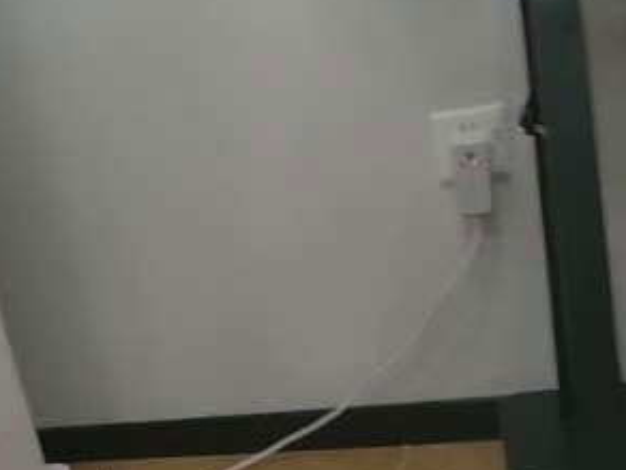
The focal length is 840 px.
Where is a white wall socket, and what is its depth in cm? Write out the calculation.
Pixel: (483, 123)
Edge pixels: (433, 149), (512, 137)
Apparent size = √((512 − 433)² + (149 − 137)²) = 80 px
True size ≈ 9.0 cm
Depth = focal length × true size ÷ apparent size = 840 × 9.0 ÷ 80 = 94.5 cm
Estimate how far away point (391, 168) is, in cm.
102.0
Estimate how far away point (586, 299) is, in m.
0.717
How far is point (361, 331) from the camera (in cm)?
110.3
